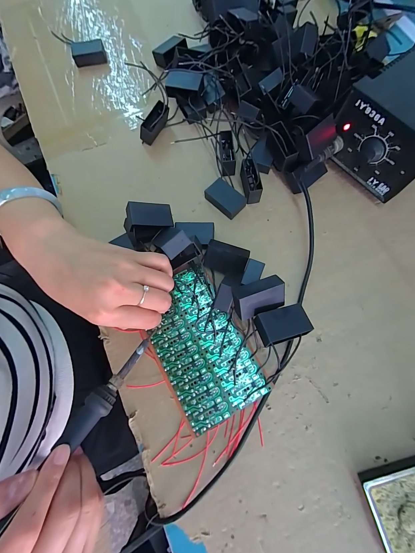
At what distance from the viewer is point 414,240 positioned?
294 mm

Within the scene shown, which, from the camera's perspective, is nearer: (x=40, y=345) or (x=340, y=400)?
(x=340, y=400)

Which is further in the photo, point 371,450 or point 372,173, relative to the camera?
point 372,173

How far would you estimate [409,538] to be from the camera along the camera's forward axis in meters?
0.206

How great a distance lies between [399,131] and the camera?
240mm

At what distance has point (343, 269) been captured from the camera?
28.8 cm

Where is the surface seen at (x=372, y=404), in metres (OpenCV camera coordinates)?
(0.175, 0.135, 0.249)

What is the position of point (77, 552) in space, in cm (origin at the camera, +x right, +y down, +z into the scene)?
(-9.2, 19.5, 17.1)

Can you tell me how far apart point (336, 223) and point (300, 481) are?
289 mm

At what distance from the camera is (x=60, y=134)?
0.354 m

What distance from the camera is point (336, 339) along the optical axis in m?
0.268

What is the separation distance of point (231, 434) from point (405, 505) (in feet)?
0.535

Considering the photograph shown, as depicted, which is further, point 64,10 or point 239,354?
point 64,10

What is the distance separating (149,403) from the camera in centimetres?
25.9

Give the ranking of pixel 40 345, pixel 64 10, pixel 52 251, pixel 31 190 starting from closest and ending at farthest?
pixel 52 251
pixel 31 190
pixel 40 345
pixel 64 10

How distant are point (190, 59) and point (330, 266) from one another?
13.54 inches

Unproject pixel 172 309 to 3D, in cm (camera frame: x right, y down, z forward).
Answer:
(-3.9, 3.8, 27.3)

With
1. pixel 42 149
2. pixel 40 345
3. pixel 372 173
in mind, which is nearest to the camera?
pixel 372 173

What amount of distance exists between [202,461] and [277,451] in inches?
3.04

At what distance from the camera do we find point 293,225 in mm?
307

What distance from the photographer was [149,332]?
0.870ft

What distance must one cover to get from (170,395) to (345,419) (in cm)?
18.6

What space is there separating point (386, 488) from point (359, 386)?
0.085 meters
